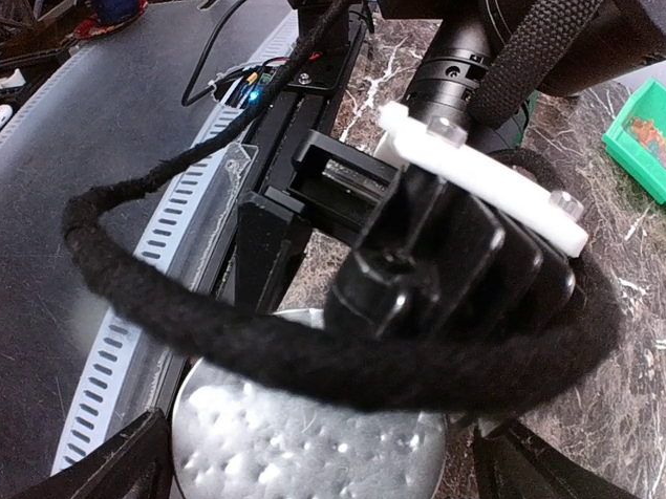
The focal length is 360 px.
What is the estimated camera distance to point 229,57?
0.409 metres

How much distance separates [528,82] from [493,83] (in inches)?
0.47

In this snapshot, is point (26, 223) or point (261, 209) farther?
point (26, 223)

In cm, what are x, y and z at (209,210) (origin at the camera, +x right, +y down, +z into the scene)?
(-10.2, -3.3, 28.5)

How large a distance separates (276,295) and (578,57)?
131 mm

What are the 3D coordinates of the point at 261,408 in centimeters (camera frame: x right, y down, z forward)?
(-2.0, 4.5, 9.4)

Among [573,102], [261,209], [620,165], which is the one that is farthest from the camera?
[573,102]

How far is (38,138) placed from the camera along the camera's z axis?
0.344 m

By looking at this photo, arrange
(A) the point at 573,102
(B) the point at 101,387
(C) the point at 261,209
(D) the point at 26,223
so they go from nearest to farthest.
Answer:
1. (C) the point at 261,209
2. (B) the point at 101,387
3. (D) the point at 26,223
4. (A) the point at 573,102

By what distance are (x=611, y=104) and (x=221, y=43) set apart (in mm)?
591

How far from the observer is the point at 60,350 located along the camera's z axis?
8.58 inches

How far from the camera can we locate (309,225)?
0.132m

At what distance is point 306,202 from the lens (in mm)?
131

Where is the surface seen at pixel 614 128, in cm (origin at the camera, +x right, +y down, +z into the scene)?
(32.5, -13.9, 31.2)

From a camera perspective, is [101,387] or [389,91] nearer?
[101,387]

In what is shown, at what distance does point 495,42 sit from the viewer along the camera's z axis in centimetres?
11.0

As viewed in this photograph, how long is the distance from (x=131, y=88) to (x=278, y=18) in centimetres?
24.7

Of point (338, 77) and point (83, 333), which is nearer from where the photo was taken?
point (83, 333)

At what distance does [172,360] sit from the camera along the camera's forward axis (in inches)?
8.82

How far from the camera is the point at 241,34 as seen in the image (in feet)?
1.458

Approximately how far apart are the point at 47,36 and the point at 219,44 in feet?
10.265

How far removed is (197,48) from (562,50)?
0.487m

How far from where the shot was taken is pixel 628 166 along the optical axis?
321mm
